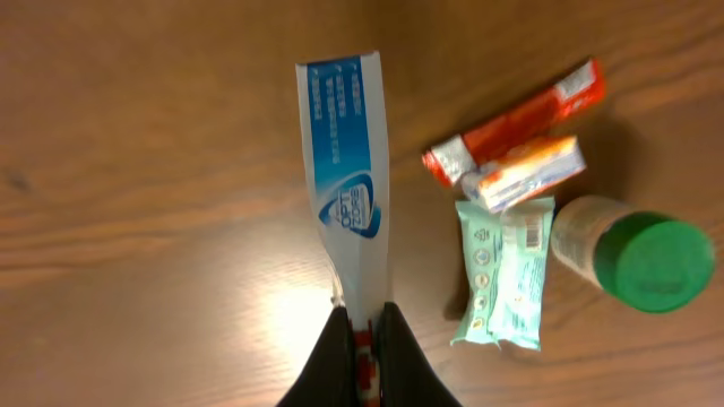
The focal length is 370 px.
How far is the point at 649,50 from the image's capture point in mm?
291

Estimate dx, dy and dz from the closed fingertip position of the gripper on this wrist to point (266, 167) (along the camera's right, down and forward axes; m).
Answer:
(-0.074, -0.062, 0.202)

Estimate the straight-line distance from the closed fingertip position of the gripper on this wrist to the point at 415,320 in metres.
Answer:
0.254

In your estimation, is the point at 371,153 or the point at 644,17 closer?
the point at 371,153

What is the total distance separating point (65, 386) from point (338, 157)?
406mm

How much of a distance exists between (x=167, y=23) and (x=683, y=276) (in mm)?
401

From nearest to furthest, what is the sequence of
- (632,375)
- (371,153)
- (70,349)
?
(371,153) → (70,349) → (632,375)

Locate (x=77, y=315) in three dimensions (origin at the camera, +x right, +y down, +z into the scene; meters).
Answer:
(-0.246, 0.100, 0.318)

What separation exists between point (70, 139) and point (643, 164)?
18.51 inches

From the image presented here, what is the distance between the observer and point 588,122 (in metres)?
0.301

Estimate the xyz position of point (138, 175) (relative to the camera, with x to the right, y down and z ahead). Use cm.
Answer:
(-17.7, -2.1, 29.4)

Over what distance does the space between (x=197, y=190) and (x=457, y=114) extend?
8.64 inches

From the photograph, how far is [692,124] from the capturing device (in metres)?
0.305

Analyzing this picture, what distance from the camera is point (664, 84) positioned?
0.297 m

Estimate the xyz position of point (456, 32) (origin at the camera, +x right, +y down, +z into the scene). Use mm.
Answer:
(75, -131, 281)

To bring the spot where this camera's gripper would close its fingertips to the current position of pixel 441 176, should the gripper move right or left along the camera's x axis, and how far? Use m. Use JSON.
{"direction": "right", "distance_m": 0.068}

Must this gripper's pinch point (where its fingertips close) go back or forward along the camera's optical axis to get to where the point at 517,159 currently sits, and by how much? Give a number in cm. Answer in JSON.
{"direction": "forward", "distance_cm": 16.2}

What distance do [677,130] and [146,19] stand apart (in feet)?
1.420

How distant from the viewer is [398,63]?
0.933 feet

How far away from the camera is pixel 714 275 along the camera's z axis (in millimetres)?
339

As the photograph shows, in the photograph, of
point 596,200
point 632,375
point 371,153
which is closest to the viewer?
point 371,153

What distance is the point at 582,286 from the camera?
332mm

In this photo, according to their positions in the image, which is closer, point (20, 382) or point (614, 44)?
point (614, 44)

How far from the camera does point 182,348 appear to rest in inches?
12.95

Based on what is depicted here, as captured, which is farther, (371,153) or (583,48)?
(583,48)

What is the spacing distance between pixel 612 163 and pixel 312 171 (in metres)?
0.321

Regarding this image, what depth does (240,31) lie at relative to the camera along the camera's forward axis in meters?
0.274
